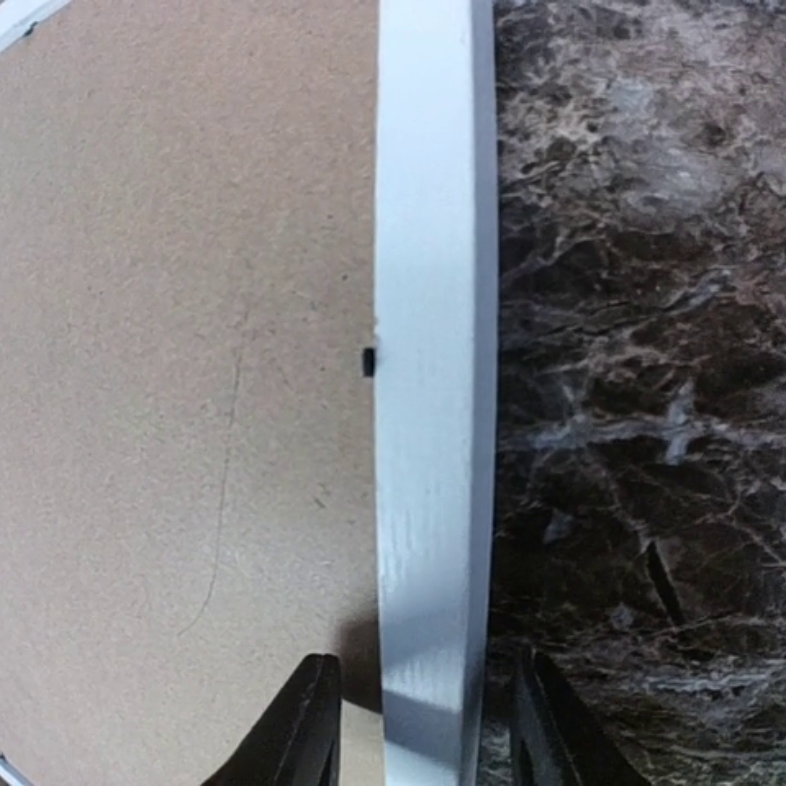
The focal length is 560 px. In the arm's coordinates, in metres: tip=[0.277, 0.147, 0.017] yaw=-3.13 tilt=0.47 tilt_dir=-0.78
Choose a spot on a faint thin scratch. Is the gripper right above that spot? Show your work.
Faint thin scratch: at (189, 626)
Spot straight below the gripper: (426, 678)
Gap right in the picture: about -0.060 m
Gap up in the picture: about -0.004 m
Picture right, in the arm's axes = (cos(yaw), sin(yaw)) = (cos(-3.13), sin(-3.13)) = (-1.000, -0.012)
Picture up, in the arm's axes = (-sin(yaw), cos(yaw)) = (0.012, -1.000)
Move = gap right * picture right + gap up * picture up = -0.060 * (-1.000, -0.012) + (-0.004) * (0.012, -1.000) = (0.060, 0.005) m
New position = tip + move = (0.277, 0.147) + (0.060, 0.005) = (0.337, 0.152) m
Length of the move = sqrt(0.060^2 + 0.005^2) = 0.060 m
Lined up (within 0.02 m)? 0.060 >= 0.02, so no
